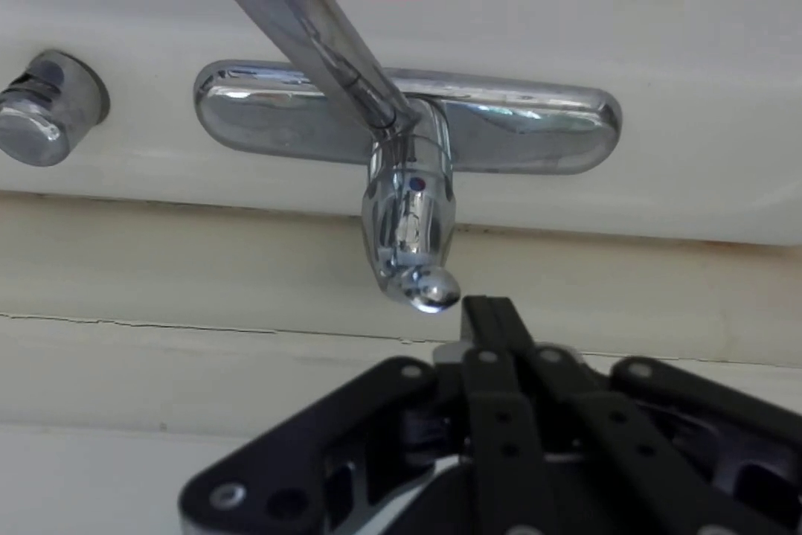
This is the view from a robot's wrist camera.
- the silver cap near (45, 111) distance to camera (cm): 28.9
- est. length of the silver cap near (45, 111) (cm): 6.8
